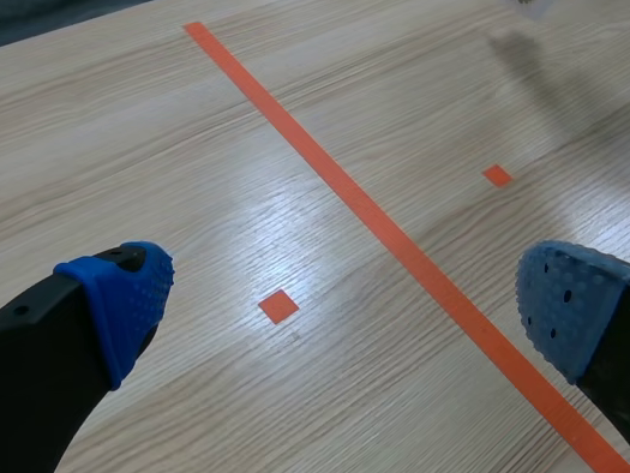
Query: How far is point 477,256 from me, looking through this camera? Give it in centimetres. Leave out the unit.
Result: 35.0
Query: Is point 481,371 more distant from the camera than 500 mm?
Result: No.
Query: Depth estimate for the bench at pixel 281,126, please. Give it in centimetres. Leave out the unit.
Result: 41.4
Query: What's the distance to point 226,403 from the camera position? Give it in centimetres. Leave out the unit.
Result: 28.2
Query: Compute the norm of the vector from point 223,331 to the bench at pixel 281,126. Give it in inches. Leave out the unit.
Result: 7.6
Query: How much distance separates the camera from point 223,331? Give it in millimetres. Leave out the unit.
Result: 307
